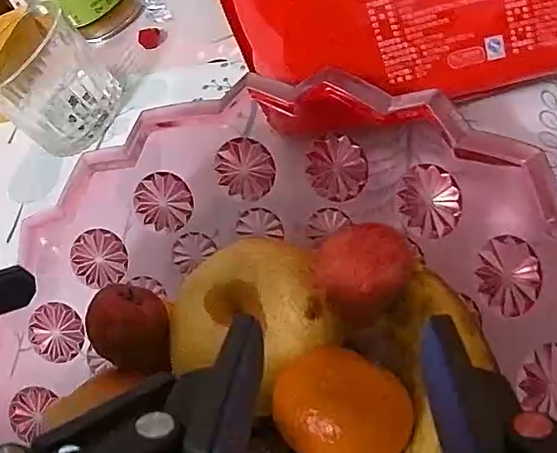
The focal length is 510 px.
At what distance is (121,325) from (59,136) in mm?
204

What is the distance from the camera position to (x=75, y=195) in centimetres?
23.4

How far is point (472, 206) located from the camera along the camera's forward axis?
6.93 inches

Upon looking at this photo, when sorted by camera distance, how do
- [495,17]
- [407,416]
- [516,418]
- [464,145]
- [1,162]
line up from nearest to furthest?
[516,418] → [407,416] → [464,145] → [495,17] → [1,162]

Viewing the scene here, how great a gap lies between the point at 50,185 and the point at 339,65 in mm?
236

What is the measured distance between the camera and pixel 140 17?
397 millimetres

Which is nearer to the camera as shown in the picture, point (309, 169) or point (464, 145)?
point (464, 145)

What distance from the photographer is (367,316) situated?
6.59 inches

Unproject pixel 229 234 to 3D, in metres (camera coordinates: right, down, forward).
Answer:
(-0.023, 0.004, 0.239)

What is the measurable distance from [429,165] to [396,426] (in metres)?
0.098

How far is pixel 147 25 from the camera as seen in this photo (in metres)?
0.387

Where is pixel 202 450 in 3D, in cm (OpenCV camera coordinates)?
(-1.4, 3.8, 8.0)

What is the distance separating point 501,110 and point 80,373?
25.2 cm

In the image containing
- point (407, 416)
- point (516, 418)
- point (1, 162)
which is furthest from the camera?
point (1, 162)

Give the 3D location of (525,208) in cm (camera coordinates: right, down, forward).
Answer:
(8.3, -0.6, 15.7)

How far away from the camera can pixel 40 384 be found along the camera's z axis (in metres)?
0.219

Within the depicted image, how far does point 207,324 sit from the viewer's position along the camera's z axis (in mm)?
181

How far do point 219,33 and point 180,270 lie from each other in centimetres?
18.4

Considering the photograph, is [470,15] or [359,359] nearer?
[359,359]

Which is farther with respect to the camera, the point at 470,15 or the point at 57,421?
the point at 470,15

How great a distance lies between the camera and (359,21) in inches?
8.07

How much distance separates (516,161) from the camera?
0.156 metres

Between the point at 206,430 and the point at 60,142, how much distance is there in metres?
0.308
